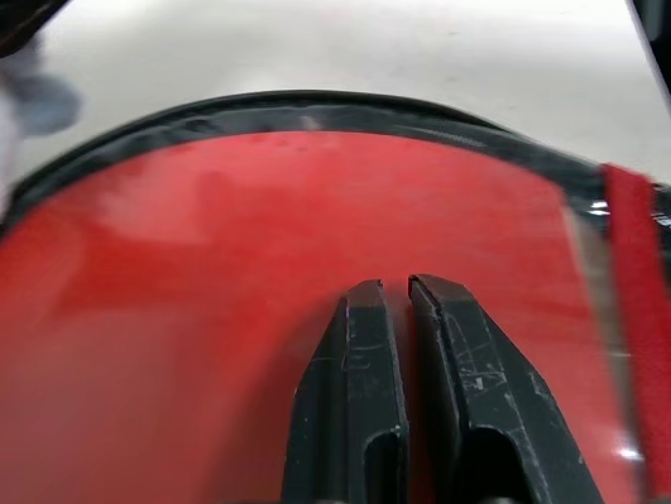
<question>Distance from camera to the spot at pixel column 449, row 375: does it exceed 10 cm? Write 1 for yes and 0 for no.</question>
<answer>0</answer>
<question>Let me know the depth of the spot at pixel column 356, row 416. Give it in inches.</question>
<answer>Maybe 2.5 in.</answer>
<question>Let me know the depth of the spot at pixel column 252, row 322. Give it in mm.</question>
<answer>Maybe 104 mm.</answer>
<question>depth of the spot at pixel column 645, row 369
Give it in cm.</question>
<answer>9.6 cm.</answer>
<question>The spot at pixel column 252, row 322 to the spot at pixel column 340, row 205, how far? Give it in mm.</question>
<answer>approx 40 mm</answer>
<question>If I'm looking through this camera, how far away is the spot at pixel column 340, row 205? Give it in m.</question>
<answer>It's about 0.128 m away.</answer>
